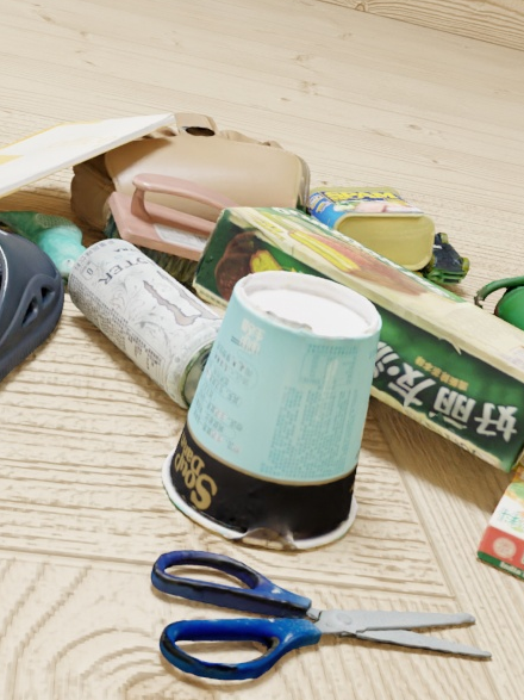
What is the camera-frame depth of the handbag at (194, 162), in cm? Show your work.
Edges: (70, 188), (309, 166)
Actual size parallel to the image plane ≈ 20.2 cm
Size in pixels = sqrt((309 - 70)^2 + (188 - 166)^2) = 240 px
Focal length ≈ 1090 px
Depth = focal length * actual size / size in pixels = 1090 * 20.2 / 240 = 91.7 cm
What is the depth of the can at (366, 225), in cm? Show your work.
Edges: (312, 192), (432, 258)
Actual size parallel to the image plane ≈ 12.1 cm
Size in pixels = sqrt((432 - 312)^2 + (258 - 192)^2) = 137 px
Depth = focal length * actual size / size in pixels = 1090 * 12.1 / 137 = 96.3 cm
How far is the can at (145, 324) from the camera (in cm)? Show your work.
Edges: (82, 253), (203, 368)
Actual size parallel to the image plane ≈ 10.7 cm
Size in pixels = sqrt((203 - 82)^2 + (368 - 253)^2) = 167 px
Depth = focal length * actual size / size in pixels = 1090 * 10.7 / 167 = 69.8 cm
